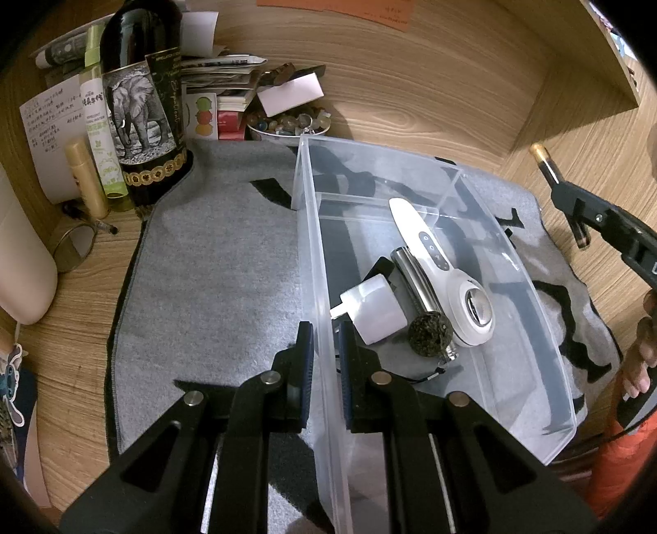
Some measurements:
Q1. Is there a grey mat in this image? Reply YES or NO.
A1. YES.

Q2. Point to the elephant label, then give the depth in inches.
A2. (142, 111), 4.8 in

Q3. Where in the image do you see a dark round ball, and how far from the camera (in inches)?
A3. (429, 335), 6.3 in

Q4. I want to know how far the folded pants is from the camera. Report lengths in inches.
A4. No folded pants in view.

Q5. Say whether the silver cylinder is located less than 4 in from the camera that shot this. Reply YES or NO.
A5. NO.

